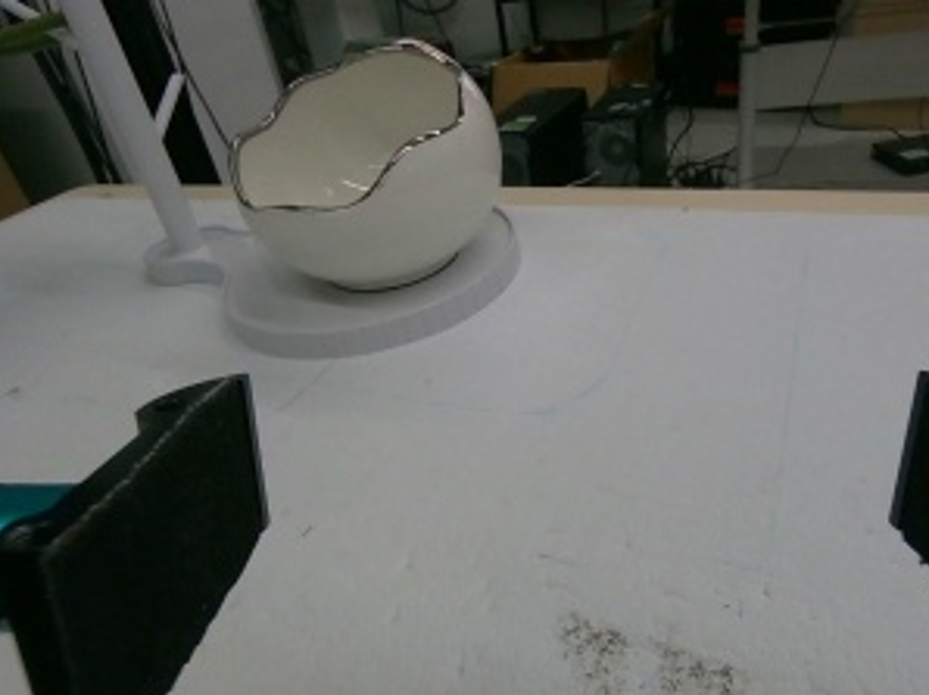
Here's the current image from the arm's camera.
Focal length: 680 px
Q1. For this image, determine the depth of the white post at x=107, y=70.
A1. about 14.7 inches

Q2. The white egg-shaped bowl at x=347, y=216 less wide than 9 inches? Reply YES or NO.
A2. YES

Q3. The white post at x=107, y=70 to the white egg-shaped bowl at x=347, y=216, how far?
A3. about 7.9 inches

